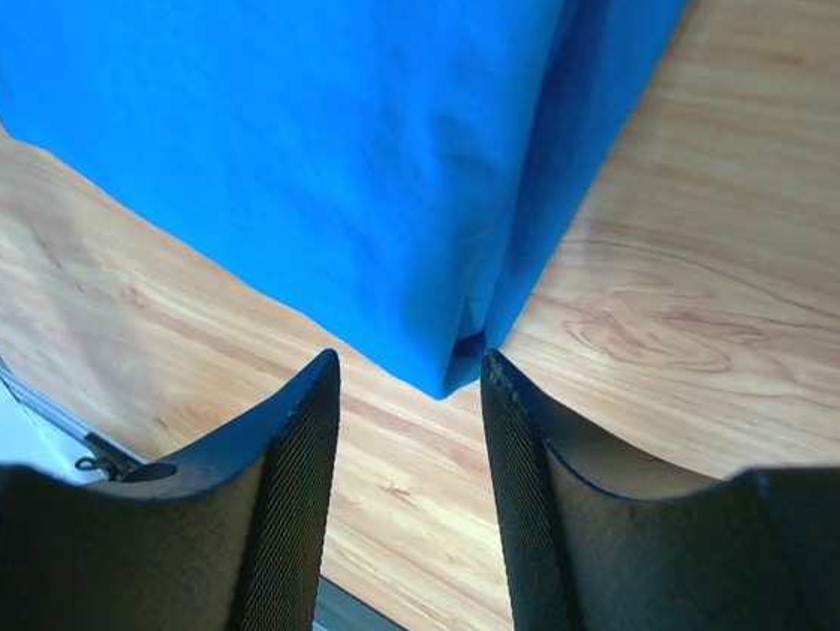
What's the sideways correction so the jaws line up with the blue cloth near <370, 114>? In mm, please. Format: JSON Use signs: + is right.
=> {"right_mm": -10}
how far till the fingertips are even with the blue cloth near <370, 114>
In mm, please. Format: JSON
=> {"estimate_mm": 37}
